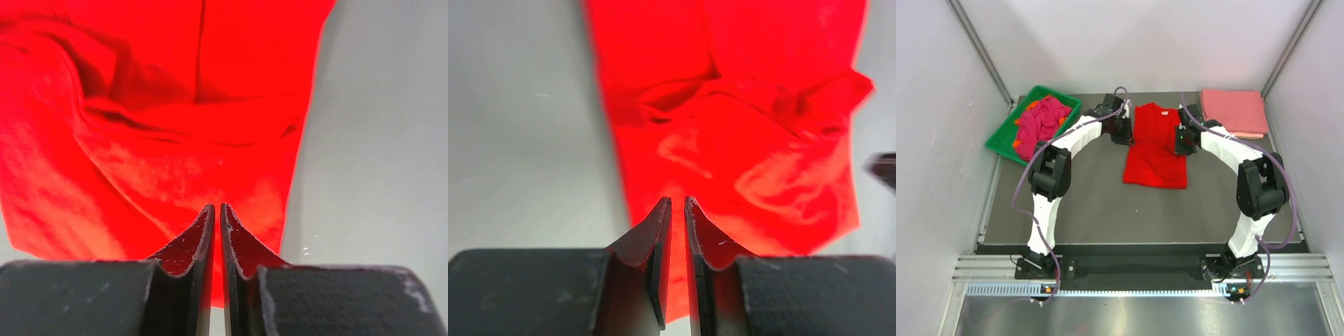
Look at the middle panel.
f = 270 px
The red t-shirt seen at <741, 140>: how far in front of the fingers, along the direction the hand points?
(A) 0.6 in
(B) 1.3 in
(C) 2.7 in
(C) 2.7 in
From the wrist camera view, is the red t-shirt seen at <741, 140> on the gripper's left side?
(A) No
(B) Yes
(A) No
